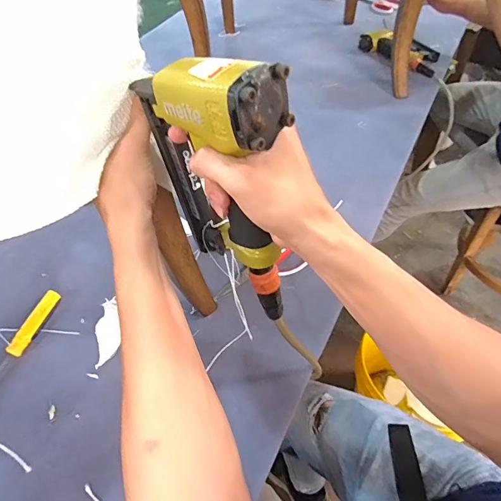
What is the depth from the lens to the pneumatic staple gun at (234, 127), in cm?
33.9
